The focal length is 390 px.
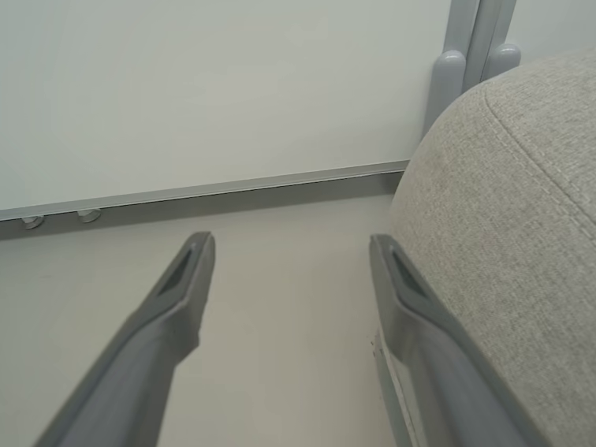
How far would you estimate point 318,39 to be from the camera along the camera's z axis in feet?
1.348

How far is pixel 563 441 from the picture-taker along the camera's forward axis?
0.422 feet

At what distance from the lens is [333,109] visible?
470 millimetres

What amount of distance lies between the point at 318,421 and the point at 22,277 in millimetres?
454

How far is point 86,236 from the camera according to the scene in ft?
1.897

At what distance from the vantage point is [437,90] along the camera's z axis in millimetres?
457

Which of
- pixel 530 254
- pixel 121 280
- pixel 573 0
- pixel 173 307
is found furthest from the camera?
pixel 121 280

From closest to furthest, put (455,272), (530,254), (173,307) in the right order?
(173,307) → (530,254) → (455,272)

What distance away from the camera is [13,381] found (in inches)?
16.60

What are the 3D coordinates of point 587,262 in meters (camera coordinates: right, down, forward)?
(0.099, 0.013, 0.135)

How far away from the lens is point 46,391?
412mm

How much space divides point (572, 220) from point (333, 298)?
34.7cm

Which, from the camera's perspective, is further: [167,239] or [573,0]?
[167,239]

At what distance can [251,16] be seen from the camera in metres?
0.387

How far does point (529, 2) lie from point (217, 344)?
0.503 meters

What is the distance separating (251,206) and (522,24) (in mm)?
411

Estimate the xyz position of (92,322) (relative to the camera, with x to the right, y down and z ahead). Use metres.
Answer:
(-0.257, 0.124, 0.471)

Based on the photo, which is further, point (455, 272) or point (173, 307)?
point (455, 272)

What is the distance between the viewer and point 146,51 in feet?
1.308

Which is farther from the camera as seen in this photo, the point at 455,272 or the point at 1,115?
the point at 1,115

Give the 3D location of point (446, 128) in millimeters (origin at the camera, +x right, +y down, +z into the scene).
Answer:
(87, -55, 228)

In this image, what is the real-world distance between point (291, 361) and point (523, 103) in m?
0.334

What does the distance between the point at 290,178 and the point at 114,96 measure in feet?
0.803
